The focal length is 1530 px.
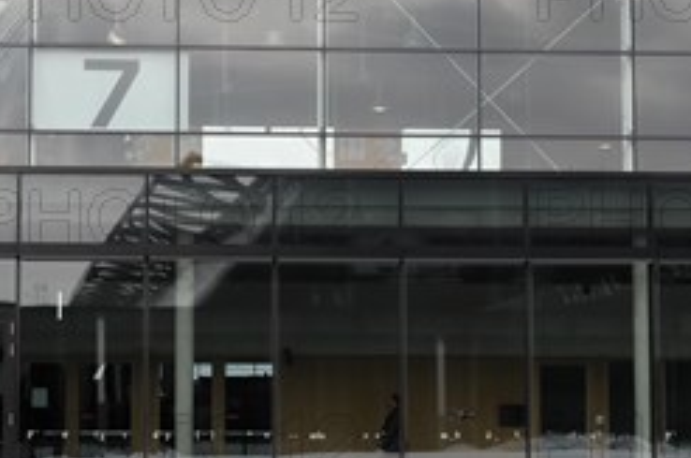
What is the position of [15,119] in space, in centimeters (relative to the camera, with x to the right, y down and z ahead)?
(-470, -156, 2166)

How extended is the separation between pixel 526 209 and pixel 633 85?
2.57 meters

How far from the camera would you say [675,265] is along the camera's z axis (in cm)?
2276

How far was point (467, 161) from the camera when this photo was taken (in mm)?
22495

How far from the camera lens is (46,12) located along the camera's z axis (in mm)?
22015

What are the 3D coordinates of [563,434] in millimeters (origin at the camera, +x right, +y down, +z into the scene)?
(3111, 2940, 22072)

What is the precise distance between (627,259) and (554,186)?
152cm

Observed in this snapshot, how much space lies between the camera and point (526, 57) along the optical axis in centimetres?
2290

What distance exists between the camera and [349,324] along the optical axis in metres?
21.8

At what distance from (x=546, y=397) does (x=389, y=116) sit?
465 centimetres

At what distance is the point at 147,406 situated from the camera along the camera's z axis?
21.2 metres

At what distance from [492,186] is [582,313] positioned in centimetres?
225

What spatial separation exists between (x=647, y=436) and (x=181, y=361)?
6816 mm

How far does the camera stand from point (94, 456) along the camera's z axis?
68.9 ft

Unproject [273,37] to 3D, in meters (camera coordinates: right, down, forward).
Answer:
(-1.05, -2.78, 22.41)

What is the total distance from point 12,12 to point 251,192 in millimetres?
4314

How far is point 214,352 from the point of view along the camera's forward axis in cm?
2148

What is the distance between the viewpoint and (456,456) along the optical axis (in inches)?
859
